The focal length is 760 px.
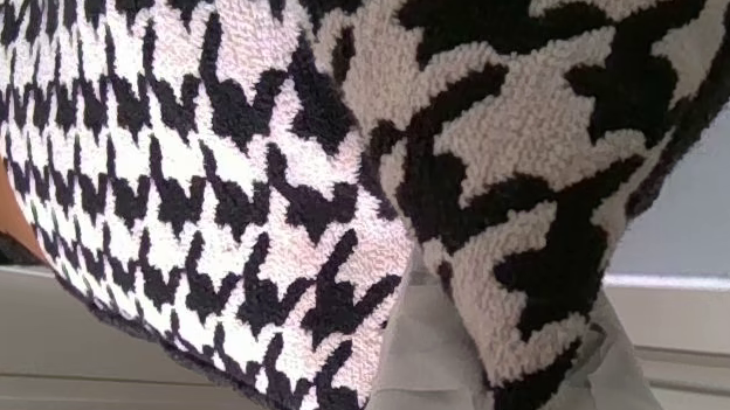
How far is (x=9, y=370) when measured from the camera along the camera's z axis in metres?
0.64

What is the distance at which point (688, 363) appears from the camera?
1.928ft

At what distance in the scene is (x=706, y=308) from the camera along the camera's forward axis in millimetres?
588

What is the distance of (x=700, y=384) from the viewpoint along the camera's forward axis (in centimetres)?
57.8

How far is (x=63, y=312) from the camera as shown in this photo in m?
0.67

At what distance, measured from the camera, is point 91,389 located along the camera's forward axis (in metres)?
0.69
